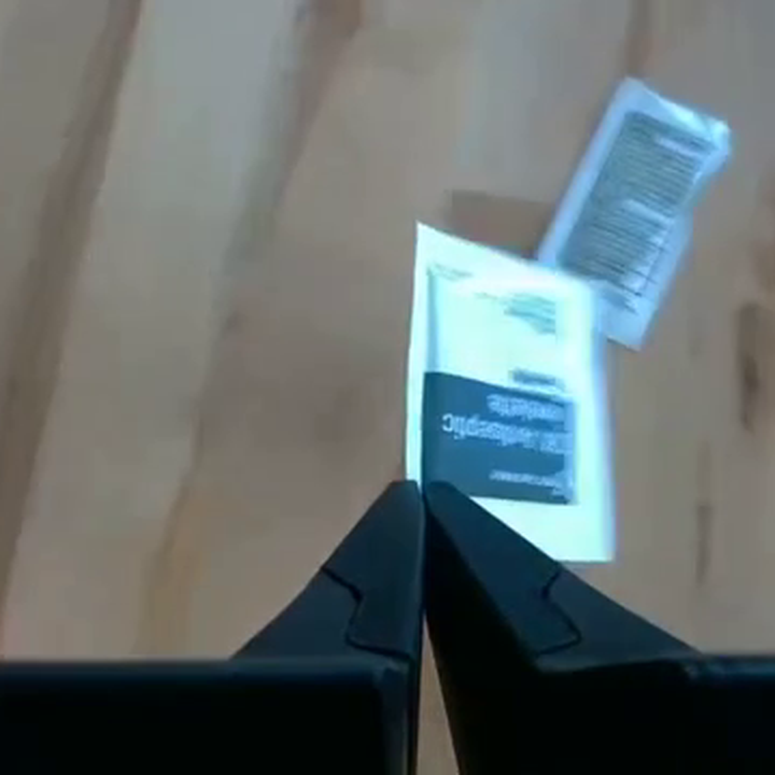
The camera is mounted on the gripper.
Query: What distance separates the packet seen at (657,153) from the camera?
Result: About 17.1 centimeters
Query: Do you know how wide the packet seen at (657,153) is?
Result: About 3.1 centimeters
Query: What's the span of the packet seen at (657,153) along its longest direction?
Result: About 5.1 centimeters
